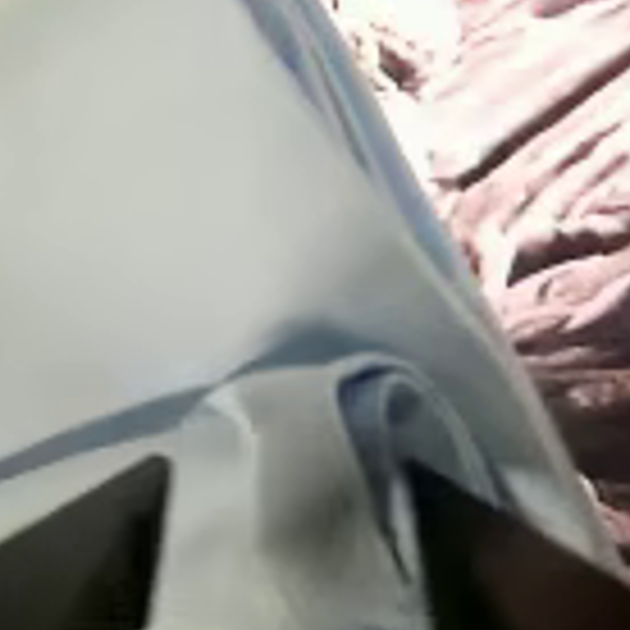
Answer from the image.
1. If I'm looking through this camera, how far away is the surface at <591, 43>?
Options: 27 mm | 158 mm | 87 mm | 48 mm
158 mm
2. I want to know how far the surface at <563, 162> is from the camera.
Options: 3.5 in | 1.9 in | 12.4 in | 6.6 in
6.6 in
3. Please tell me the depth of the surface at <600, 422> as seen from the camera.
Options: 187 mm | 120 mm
187 mm
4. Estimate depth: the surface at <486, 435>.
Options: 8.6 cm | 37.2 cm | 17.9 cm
17.9 cm
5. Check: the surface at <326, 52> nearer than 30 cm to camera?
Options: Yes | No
Yes
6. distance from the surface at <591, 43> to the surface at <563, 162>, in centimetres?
1.9 cm
